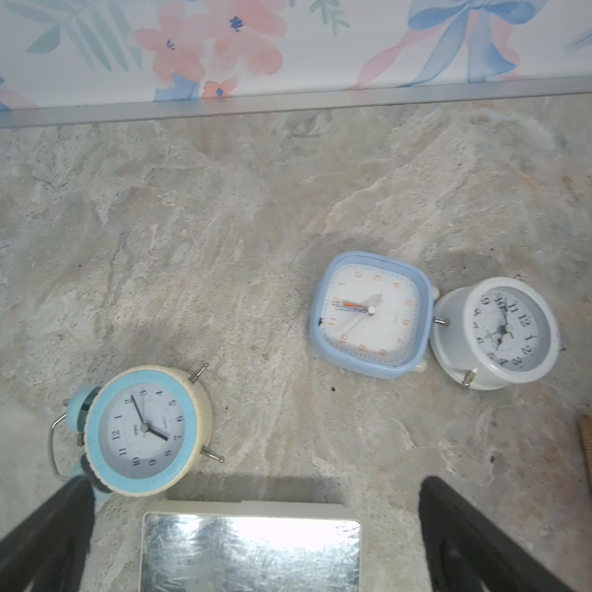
If you push the alarm clock near 373,303 sideways from its right side, as seen from the camera, does it move away from the gripper or toward the gripper?
toward the gripper
Suppose someone exchanges the positions of the alarm clock near 373,303 and the white round clock near 495,334; where would the alarm clock near 373,303 sit relative to the white round clock near 495,334 in the photo, right or left?
right
